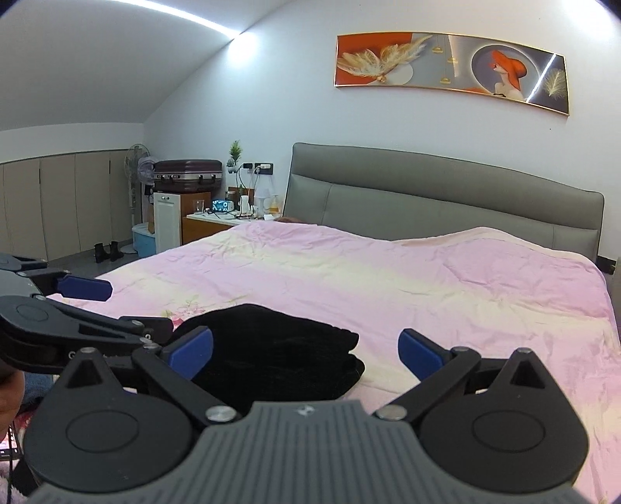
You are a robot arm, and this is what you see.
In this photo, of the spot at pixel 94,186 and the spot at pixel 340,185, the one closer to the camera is the spot at pixel 340,185.
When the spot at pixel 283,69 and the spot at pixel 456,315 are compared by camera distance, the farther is the spot at pixel 283,69.
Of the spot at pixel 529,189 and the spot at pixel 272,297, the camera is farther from the spot at pixel 529,189.
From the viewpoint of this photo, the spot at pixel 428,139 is 5.4 feet away.
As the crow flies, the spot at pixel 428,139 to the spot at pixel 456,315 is 4.5 feet.
